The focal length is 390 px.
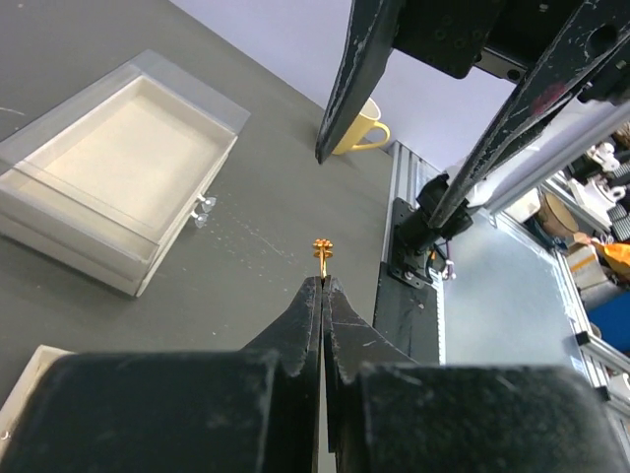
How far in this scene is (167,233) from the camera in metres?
0.33

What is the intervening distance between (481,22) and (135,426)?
0.626 feet

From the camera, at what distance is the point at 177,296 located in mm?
400

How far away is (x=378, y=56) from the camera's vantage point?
166mm

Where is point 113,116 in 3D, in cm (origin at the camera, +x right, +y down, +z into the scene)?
(-22.7, -13.2, 41.9)

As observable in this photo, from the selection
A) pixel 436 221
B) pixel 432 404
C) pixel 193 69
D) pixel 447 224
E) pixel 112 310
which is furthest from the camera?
pixel 193 69

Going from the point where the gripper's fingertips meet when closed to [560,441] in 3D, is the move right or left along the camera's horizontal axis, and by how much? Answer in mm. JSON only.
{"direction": "right", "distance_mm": 18}

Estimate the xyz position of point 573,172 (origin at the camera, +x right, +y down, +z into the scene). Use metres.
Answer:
(0.954, -0.242, 1.433)

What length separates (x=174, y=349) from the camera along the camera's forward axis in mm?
368

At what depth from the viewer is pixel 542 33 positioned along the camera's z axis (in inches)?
6.47

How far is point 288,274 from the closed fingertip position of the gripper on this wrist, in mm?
354

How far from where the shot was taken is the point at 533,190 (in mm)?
1005

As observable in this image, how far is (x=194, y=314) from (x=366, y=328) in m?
0.34

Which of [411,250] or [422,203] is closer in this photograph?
[422,203]

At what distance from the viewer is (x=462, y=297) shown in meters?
0.68

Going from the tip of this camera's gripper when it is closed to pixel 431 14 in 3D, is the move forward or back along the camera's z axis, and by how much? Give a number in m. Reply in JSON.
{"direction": "forward", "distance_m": 0.023}

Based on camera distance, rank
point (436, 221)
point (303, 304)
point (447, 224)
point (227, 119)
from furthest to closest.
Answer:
1. point (447, 224)
2. point (227, 119)
3. point (436, 221)
4. point (303, 304)

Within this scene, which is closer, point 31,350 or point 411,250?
point 31,350

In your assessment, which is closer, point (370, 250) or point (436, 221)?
point (436, 221)

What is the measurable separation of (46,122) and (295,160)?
0.39 meters

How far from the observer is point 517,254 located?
910 millimetres

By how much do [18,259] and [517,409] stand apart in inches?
16.56

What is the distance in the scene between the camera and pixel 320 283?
136 millimetres

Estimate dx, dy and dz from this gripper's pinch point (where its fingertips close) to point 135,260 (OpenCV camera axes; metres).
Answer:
(-0.158, 0.001, 0.177)

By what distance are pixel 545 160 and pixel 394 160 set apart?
1.137 ft

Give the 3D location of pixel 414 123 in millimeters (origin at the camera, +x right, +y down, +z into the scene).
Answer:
(214, -256, 866)

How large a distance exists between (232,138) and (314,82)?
1.413 ft
